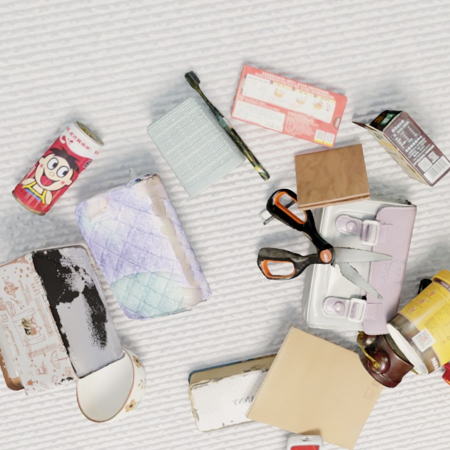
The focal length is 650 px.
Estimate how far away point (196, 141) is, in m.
0.851
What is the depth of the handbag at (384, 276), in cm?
96.1
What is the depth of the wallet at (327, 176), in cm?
91.1
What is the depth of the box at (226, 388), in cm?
100.8
